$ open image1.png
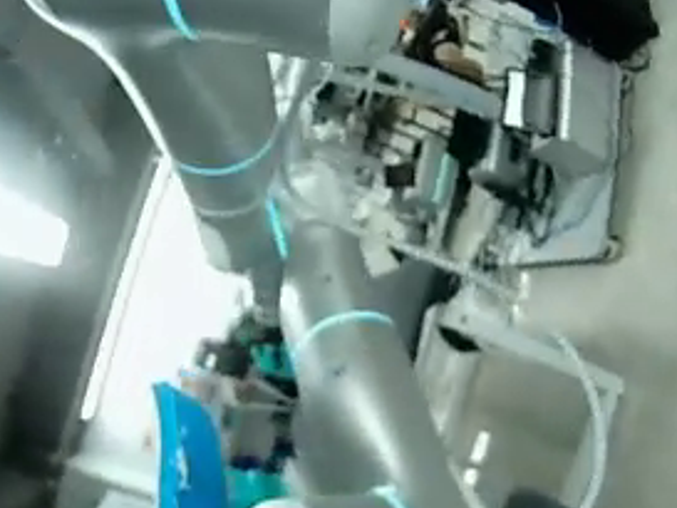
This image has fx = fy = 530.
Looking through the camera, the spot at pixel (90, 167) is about 3.99 m away.
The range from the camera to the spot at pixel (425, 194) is 3.21 m.
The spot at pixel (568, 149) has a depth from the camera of 1.69 m.
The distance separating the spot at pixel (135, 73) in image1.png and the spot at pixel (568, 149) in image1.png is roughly 1.71 m.
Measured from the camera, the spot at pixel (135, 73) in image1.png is 0.28 m away.
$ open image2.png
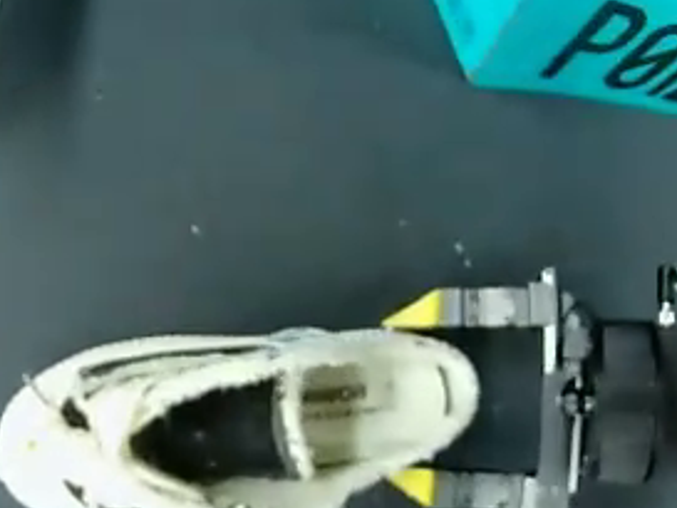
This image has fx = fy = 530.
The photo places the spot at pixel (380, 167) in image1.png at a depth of 3.89 m.
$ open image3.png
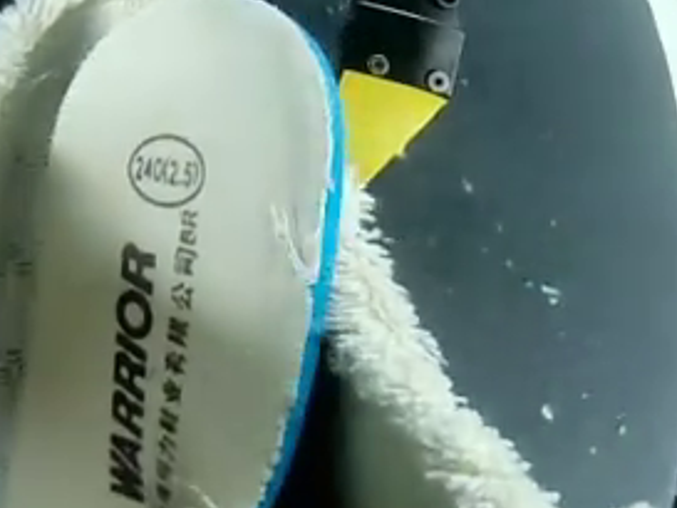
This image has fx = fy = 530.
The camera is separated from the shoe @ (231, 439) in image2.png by 0.23 m.
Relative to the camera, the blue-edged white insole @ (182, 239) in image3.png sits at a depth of 0.08 m.
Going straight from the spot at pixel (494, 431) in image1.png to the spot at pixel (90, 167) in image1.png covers 3.64 m.
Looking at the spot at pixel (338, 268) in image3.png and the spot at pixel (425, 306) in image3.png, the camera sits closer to the spot at pixel (338, 268) in image3.png.
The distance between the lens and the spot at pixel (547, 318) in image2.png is 0.26 m.
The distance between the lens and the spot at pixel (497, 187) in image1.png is 2.25 m.
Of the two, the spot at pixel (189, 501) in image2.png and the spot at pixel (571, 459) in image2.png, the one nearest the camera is the spot at pixel (189, 501) in image2.png.
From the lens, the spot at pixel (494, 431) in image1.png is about 1.99 m away.
